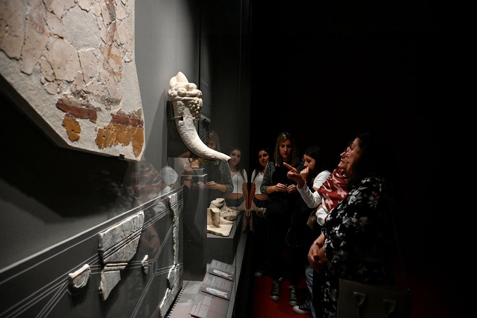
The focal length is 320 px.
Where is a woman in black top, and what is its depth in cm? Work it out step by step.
Pixel: (280, 205)
Edge pixels: (274, 300), (282, 132)
Span in pixels = sqrt((282 - 274)**2 + (300 - 132)**2) = 168 px
True span ~ 183.5 cm
Distance = focal length * true span / span in pixels = 320 * 183.5 / 168 = 349.5 cm
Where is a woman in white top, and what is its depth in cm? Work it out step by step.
Pixel: (259, 213)
Edge pixels: (259, 149), (260, 276)
Span in pixels = sqrt((260 - 259)**2 + (276 - 149)**2) = 127 px
True span ~ 155.6 cm
Distance = focal length * true span / span in pixels = 320 * 155.6 / 127 = 392.1 cm
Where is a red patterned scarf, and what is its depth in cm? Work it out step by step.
Pixel: (334, 189)
Edge pixels: (328, 211), (340, 169)
Span in pixels = sqrt((340 - 328)**2 + (211 - 169)**2) = 44 px
True span ~ 36.5 cm
Distance = focal length * true span / span in pixels = 320 * 36.5 / 44 = 265.5 cm
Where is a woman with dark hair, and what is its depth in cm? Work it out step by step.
Pixel: (355, 226)
Edge pixels: (335, 315), (374, 138)
Span in pixels = sqrt((374 - 335)**2 + (315 - 138)**2) = 181 px
True span ~ 120.9 cm
Distance = focal length * true span / span in pixels = 320 * 120.9 / 181 = 213.7 cm
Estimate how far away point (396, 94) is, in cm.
499.8
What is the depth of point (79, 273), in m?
1.361
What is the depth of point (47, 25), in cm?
114.4
